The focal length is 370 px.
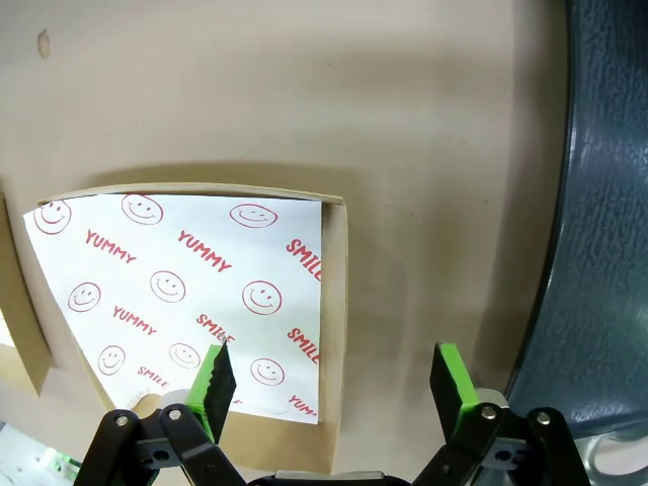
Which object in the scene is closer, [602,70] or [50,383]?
[602,70]

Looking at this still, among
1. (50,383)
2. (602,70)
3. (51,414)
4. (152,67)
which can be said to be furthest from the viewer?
(51,414)

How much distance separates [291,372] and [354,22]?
155mm

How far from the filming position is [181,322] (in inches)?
6.65

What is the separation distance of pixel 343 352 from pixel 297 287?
3.7 cm

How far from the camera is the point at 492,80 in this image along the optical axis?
0.11 metres

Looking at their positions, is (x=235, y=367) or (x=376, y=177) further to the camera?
(x=235, y=367)

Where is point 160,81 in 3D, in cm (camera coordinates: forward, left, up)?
(12.7, 6.6, 6.8)

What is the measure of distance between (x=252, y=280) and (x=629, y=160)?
0.558 feet

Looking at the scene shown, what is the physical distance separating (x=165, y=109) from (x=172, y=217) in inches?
1.76

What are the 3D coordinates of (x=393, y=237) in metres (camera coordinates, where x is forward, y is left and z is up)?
(0.142, -0.027, 0.005)

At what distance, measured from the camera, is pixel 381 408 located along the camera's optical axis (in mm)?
178

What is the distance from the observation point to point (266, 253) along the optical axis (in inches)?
5.87

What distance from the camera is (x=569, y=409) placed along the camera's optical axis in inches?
6.39

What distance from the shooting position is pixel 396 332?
158mm

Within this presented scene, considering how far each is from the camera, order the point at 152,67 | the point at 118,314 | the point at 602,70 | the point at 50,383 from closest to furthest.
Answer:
1. the point at 602,70
2. the point at 152,67
3. the point at 118,314
4. the point at 50,383

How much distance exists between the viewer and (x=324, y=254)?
14.7 cm

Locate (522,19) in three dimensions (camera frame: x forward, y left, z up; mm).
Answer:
(103, -73, 85)

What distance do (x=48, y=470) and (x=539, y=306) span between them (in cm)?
73.2

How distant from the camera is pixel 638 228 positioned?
0.393ft

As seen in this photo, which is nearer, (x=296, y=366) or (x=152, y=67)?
(x=152, y=67)

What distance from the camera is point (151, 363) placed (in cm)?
18.3

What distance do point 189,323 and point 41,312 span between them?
0.397 feet
